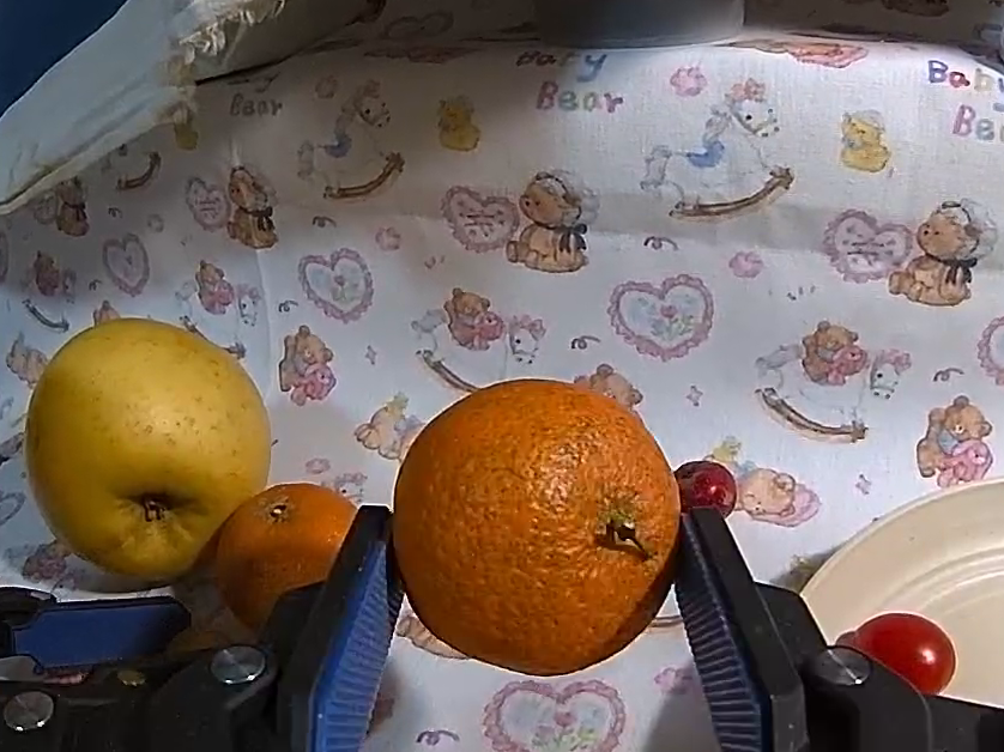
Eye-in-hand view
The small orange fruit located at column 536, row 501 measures 44 millimetres across.
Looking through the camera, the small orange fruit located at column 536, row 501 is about 103 millimetres away.
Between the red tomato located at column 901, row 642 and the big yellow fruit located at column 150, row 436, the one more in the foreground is the red tomato.
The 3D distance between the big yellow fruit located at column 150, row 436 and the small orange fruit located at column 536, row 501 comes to 137 millimetres.
